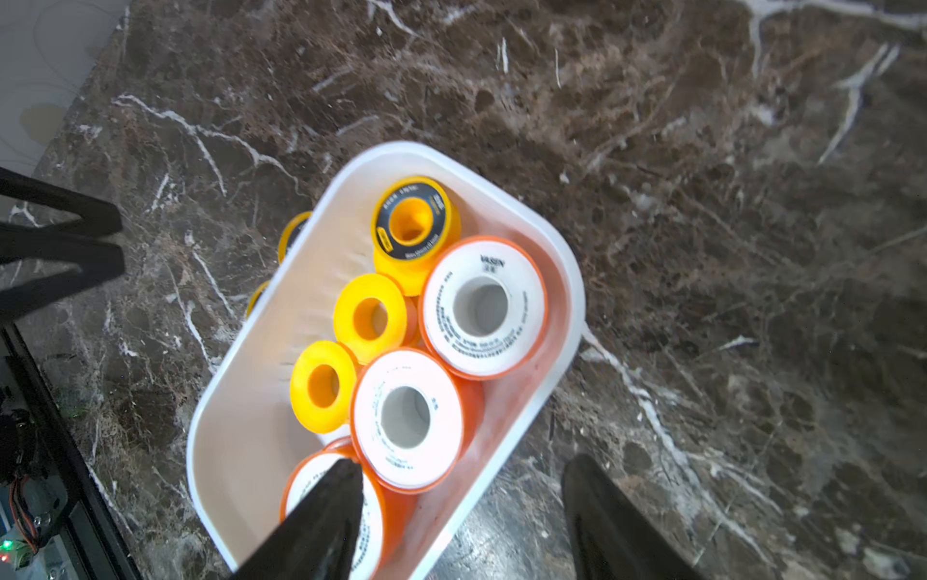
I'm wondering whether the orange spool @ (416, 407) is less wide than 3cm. no
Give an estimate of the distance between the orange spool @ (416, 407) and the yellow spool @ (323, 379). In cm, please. approximately 8.7cm
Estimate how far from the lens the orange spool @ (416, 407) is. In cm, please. approximately 18.8cm
